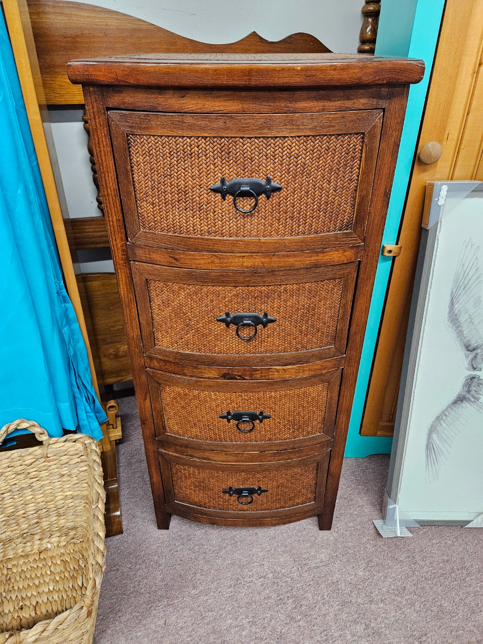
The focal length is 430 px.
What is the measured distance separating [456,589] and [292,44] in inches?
61.2

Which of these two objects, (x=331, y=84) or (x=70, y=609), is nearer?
(x=331, y=84)

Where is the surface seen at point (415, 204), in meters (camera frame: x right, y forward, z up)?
(0.43, 1.05, 0.29)

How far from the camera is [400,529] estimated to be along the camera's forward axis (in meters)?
1.23

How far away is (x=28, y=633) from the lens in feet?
2.59

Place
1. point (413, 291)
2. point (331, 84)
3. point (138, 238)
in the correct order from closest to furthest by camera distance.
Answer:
point (331, 84) → point (138, 238) → point (413, 291)

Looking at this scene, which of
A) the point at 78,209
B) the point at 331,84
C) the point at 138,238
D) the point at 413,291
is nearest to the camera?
the point at 331,84

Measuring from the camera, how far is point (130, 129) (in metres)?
0.69

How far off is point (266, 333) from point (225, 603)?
718mm

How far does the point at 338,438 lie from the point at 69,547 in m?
0.70

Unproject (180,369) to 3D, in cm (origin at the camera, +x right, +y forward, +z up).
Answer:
(-13, 92, -10)

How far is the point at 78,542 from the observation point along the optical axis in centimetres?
103

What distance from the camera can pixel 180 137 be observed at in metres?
0.69

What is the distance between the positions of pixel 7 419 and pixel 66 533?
0.32 m

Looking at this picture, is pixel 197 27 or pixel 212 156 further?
pixel 197 27

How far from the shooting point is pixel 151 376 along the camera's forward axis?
3.09 feet

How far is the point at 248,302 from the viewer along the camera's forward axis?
827mm

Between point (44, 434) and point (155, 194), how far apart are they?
0.71 meters

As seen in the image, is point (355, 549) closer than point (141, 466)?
Yes

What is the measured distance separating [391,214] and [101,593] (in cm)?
121

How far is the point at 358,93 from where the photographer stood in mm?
671

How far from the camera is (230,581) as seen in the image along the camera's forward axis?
3.66 feet

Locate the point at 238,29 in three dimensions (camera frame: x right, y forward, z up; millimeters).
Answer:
(-8, 1205, 826)
